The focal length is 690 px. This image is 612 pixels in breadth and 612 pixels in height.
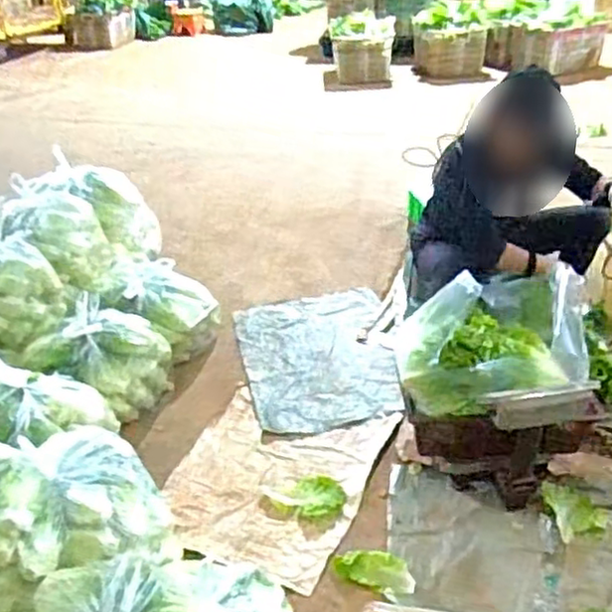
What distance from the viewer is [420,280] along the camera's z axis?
218.1cm

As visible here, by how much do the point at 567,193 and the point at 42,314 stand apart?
158.7 cm

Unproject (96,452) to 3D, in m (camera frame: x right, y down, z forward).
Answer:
(-0.450, 0.316, 1.492)

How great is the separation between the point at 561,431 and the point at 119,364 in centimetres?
120.7

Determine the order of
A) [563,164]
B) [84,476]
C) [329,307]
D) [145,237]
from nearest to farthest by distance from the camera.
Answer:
[84,476]
[563,164]
[329,307]
[145,237]

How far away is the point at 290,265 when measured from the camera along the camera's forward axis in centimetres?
279.0

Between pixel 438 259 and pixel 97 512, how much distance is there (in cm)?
122.7

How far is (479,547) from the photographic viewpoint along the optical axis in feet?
5.278

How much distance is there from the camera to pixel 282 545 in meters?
1.642

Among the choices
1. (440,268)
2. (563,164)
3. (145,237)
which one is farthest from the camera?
(145,237)

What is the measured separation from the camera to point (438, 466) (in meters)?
1.800

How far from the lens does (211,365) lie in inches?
87.43

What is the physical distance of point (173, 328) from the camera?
2217 mm

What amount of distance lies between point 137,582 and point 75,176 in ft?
5.690

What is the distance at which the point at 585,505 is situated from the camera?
1.675 metres

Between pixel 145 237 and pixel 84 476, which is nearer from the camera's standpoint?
pixel 84 476

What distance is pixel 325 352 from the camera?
88.81 inches

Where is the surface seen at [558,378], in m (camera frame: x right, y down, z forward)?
(0.601, 0.171, 1.640)

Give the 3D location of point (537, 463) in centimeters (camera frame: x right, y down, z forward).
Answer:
(57.4, 39.0, 170.8)

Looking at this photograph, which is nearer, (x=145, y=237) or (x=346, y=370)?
(x=346, y=370)

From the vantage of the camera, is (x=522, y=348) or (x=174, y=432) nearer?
(x=522, y=348)

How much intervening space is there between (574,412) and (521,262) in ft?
1.663

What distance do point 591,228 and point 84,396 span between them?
1516mm
